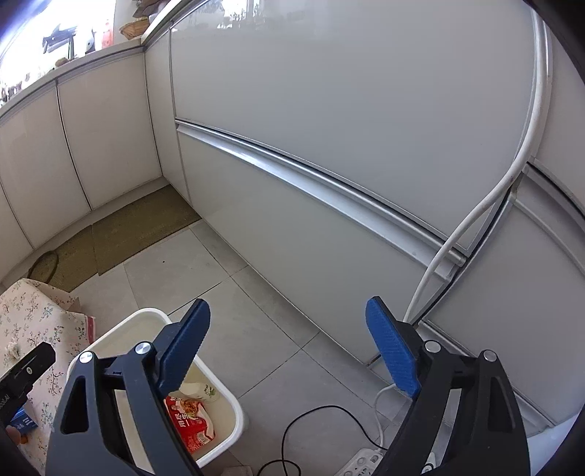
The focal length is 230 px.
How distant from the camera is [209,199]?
0.58 m

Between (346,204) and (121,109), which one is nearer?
(346,204)

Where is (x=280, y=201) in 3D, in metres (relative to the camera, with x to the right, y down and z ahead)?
(-0.012, -0.062, 0.343)

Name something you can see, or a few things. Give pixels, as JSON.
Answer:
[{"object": "bin", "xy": [227, 432]}, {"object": "power strip", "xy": [362, 461]}, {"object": "wrapper", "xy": [190, 421]}]

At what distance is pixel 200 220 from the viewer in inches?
32.86

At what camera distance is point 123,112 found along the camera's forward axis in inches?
24.75

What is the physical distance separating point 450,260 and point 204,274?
636 millimetres

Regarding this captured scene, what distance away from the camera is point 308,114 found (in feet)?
0.75

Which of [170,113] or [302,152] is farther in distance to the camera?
[170,113]

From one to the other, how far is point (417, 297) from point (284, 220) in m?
0.23

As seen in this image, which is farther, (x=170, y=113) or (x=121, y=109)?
(x=121, y=109)

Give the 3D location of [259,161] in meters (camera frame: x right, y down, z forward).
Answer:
(-0.045, -0.126, 0.337)

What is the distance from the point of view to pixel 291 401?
40.7 centimetres

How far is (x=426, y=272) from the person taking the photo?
0.568 feet

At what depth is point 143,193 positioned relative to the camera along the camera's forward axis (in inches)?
36.65

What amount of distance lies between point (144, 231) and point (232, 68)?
0.74 metres

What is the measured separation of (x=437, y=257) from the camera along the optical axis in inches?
6.31

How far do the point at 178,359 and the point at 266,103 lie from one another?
0.30m
